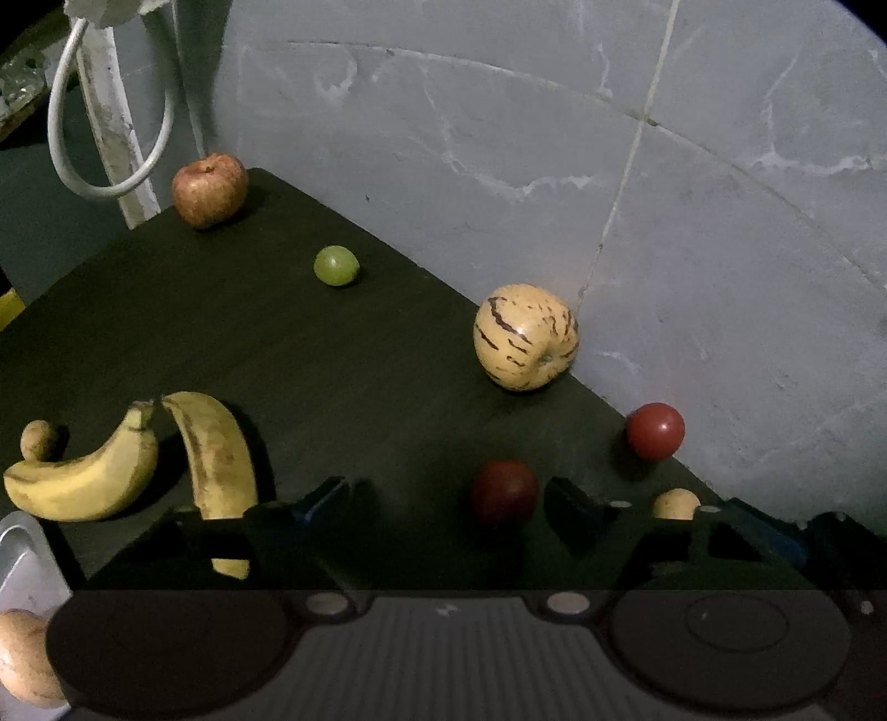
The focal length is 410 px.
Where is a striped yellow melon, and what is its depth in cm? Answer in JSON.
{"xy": [525, 337], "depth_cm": 18.2}
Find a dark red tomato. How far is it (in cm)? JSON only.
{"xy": [505, 491], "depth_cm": 16.0}
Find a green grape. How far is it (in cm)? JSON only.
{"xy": [336, 265], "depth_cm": 24.2}
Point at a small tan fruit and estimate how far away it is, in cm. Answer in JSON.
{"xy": [675, 503], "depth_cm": 16.3}
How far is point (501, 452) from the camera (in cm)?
20.0
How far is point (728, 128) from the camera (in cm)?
9.9
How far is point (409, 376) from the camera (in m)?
0.221
